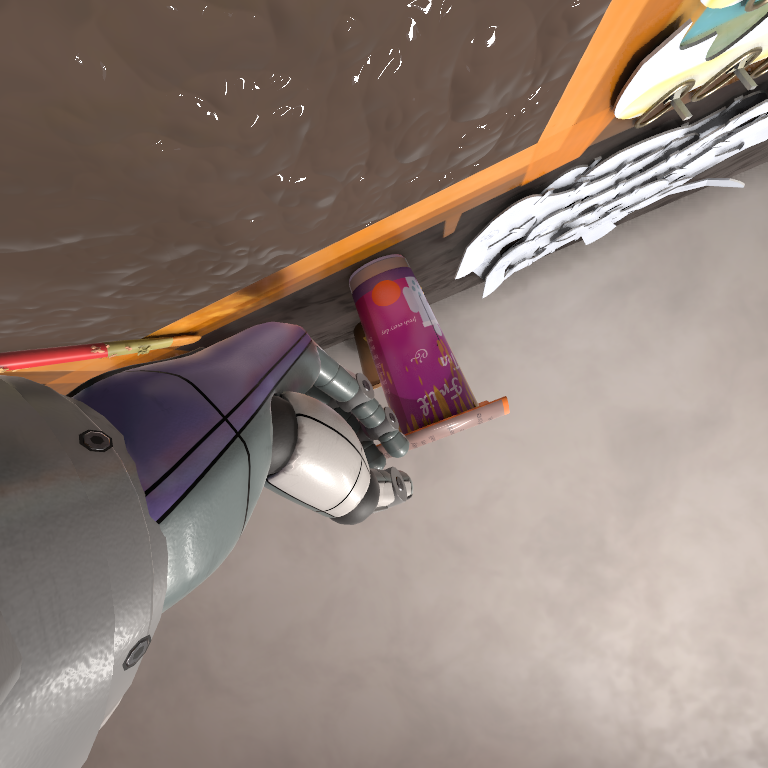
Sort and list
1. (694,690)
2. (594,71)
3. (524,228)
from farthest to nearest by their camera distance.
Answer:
(694,690) → (524,228) → (594,71)

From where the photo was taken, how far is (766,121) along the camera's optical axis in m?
0.266

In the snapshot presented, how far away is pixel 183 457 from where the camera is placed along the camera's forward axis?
0.057 metres

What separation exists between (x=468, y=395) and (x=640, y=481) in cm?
49.1

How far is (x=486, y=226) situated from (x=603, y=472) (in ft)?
1.613

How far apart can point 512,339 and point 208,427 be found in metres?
0.557

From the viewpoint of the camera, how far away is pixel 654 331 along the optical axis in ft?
1.758

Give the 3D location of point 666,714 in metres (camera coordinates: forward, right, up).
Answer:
(0.557, 0.481, -0.563)

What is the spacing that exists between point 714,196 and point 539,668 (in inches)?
32.95

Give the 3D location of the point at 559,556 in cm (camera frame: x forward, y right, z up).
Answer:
(56.1, 30.1, -29.6)

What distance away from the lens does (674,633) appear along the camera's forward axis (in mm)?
551

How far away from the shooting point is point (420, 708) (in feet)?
1.935

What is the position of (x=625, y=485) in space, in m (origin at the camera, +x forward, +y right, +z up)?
(0.548, 0.405, -0.170)

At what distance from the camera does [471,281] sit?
48.9cm

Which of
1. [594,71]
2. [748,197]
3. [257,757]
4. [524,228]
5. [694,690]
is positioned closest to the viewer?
[594,71]

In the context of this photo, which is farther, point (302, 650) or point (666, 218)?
point (302, 650)

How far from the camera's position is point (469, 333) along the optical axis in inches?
22.01

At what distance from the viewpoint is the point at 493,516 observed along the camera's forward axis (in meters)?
0.567

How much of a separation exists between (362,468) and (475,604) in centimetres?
61.3

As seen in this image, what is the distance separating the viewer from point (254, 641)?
2.001 ft

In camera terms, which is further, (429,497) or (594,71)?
(429,497)

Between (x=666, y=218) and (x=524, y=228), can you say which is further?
(x=666, y=218)

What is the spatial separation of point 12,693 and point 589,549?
2.294 ft
